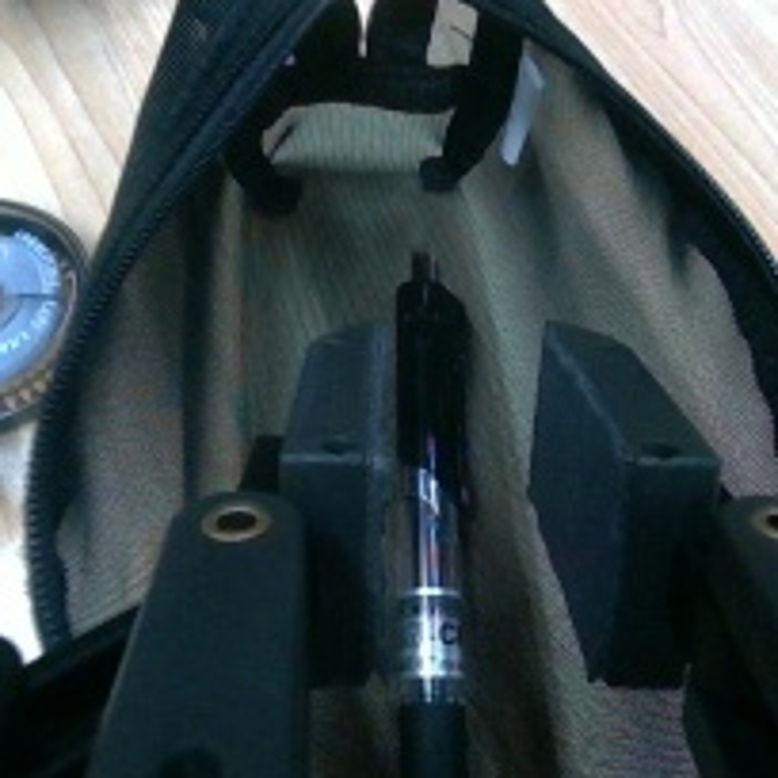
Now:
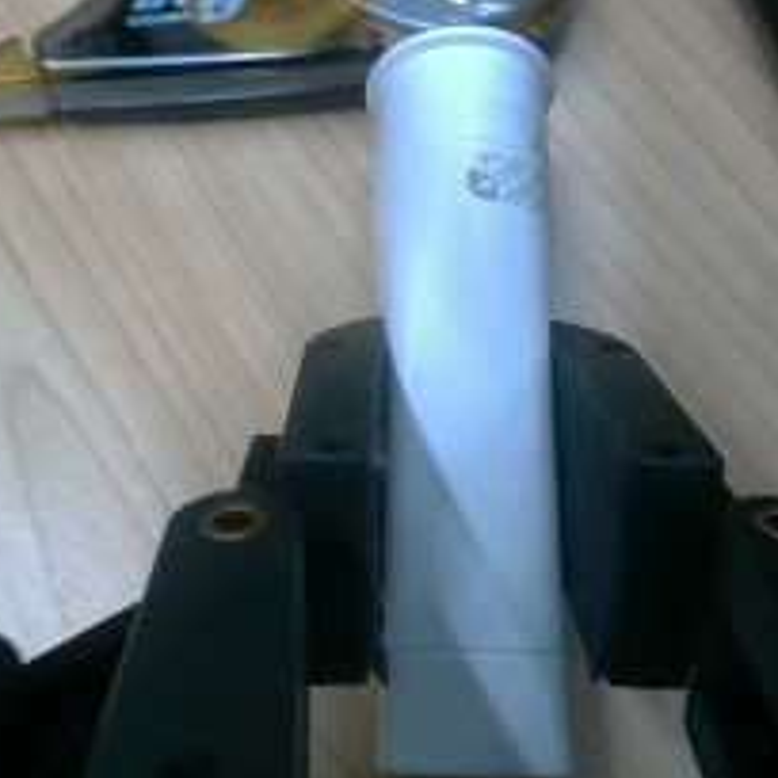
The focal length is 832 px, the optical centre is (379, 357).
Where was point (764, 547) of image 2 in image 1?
on the gripper
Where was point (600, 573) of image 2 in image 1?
on the gripper
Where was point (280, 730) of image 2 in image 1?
on the gripper
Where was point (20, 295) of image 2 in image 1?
out of view
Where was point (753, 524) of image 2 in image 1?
on the gripper
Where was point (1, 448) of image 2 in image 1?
out of view
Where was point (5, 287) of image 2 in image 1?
out of view
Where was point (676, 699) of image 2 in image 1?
on the gripper
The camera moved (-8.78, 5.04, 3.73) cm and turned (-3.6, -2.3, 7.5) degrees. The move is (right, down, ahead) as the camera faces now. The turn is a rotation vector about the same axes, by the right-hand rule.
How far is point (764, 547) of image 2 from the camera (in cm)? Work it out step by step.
Same point in image 1: it moves with the camera, so can't triangulate
Estimated depth ≈ 6.8 cm
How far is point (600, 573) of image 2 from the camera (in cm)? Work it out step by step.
Same point in image 1: it moves with the camera, so can't triangulate
Estimated depth ≈ 7.8 cm
